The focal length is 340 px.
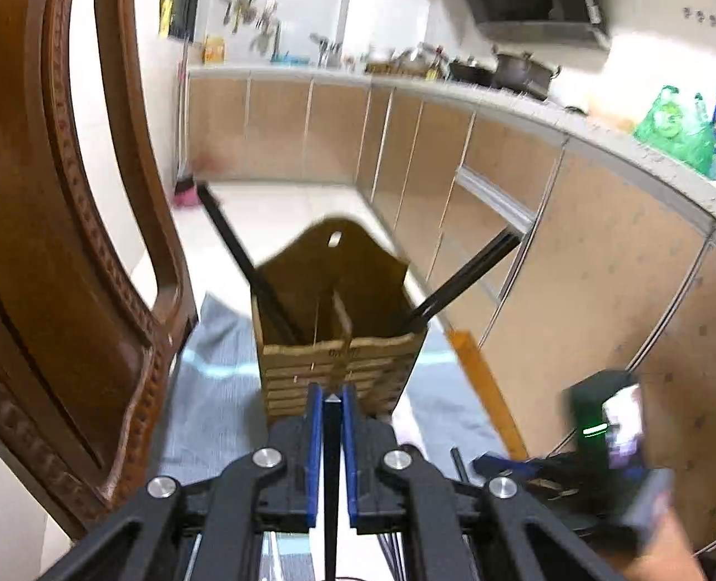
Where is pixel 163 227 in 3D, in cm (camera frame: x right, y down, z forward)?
(-18.7, -6.3, 28.8)

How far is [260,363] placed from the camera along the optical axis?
0.237 meters

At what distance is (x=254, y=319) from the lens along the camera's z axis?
0.234 m

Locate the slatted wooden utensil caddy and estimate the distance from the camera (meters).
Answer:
(338, 365), 0.260 meters

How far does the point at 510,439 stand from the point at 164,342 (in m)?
0.373

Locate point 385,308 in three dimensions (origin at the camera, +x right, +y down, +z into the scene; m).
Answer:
(0.025, 0.016, 0.308)

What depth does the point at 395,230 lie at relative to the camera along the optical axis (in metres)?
1.579

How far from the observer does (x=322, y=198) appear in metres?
2.006

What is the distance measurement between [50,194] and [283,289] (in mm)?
192

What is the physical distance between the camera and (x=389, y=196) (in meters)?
1.635

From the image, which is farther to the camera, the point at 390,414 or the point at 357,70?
the point at 357,70

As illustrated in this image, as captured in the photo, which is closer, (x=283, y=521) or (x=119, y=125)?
(x=283, y=521)

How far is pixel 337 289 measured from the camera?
287 mm

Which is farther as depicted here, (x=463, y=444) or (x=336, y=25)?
(x=336, y=25)

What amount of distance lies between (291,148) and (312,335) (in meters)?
1.960

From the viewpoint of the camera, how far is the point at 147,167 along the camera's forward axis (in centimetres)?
25.1

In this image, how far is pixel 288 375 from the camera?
0.252 metres

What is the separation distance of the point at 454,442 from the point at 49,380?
13.52 inches
